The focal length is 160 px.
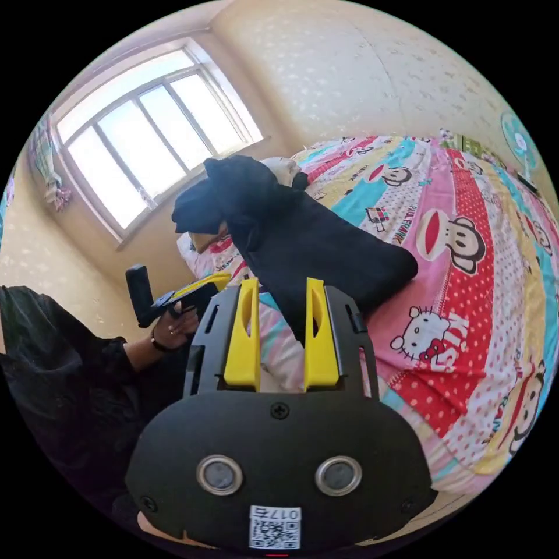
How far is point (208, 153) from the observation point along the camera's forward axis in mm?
1320

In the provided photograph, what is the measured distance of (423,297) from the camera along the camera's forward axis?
20.5 centimetres

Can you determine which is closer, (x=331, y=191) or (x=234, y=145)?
(x=331, y=191)

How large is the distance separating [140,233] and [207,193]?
1209 millimetres

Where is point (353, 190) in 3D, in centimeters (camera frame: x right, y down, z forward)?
(25.4, -32.6, 47.9)

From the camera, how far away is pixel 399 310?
21.5 cm

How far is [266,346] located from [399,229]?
1.289ft

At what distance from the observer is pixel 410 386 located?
0.475 ft

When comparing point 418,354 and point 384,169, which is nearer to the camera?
point 418,354

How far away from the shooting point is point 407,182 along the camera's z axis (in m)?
0.395

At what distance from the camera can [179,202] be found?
0.551m

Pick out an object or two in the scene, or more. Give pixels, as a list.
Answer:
- window (145,134)
- pants (326,250)

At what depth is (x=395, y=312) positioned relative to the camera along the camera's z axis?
0.711 ft

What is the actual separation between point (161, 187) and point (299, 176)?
1.436 metres

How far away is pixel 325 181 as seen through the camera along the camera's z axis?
0.610 meters

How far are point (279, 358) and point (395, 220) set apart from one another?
41.4 centimetres

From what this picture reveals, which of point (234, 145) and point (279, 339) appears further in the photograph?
point (234, 145)

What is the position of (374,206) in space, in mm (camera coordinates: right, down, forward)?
(270, -224, 390)
